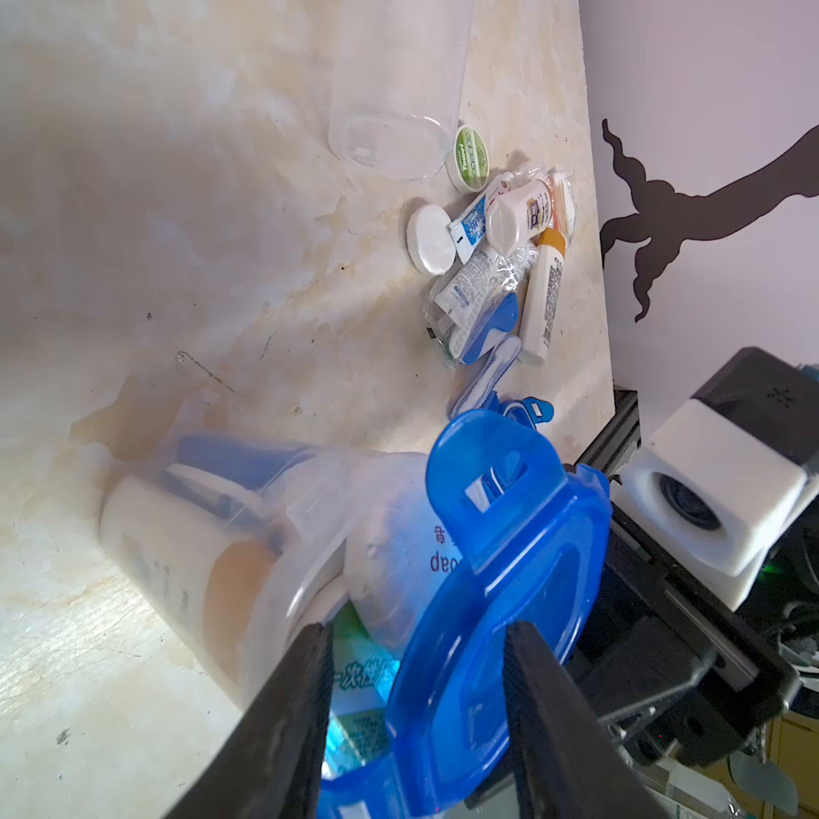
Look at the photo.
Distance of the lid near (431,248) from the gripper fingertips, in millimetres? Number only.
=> 266
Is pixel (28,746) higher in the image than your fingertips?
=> no
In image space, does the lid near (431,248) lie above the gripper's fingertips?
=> yes
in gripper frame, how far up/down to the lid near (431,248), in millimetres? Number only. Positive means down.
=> -28
